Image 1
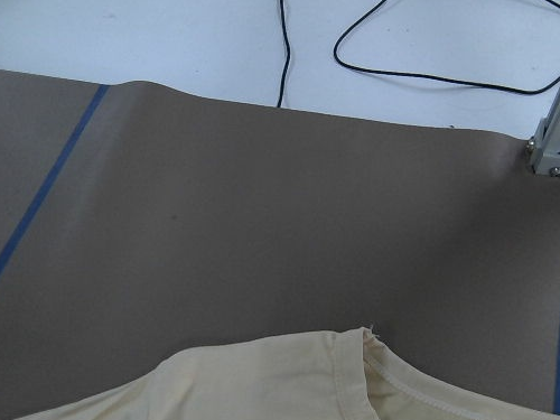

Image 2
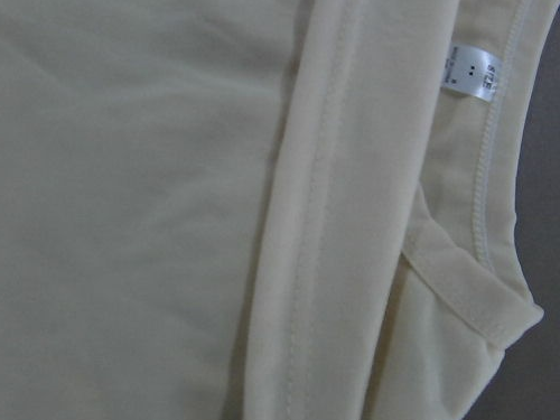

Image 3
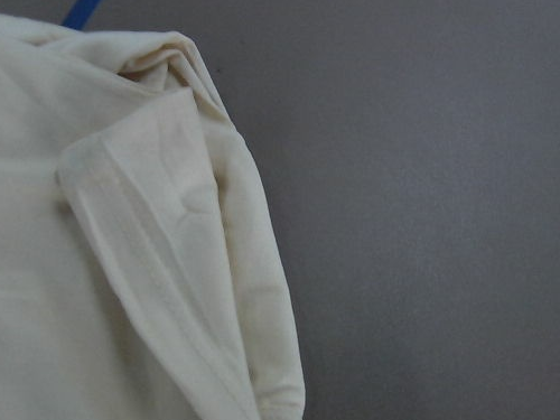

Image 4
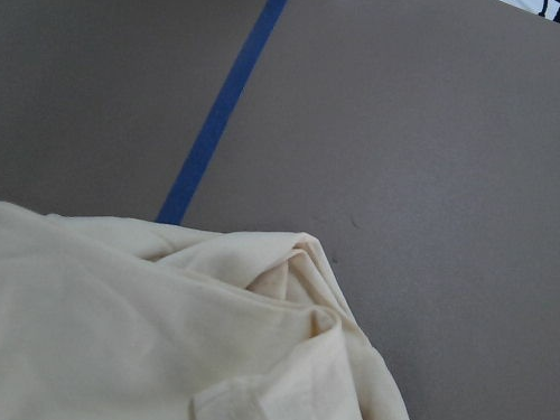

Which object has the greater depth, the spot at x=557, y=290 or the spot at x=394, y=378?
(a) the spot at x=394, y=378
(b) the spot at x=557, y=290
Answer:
(b) the spot at x=557, y=290
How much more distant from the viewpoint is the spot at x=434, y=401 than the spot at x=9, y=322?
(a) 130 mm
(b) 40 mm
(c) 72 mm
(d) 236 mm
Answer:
(b) 40 mm
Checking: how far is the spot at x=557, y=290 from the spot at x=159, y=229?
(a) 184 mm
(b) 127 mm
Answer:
(a) 184 mm
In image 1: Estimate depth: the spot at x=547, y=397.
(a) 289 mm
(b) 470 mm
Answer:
(a) 289 mm
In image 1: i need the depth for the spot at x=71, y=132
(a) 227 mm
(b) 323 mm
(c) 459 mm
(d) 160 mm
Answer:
(c) 459 mm
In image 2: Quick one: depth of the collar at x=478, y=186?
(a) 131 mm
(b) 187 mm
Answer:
(b) 187 mm
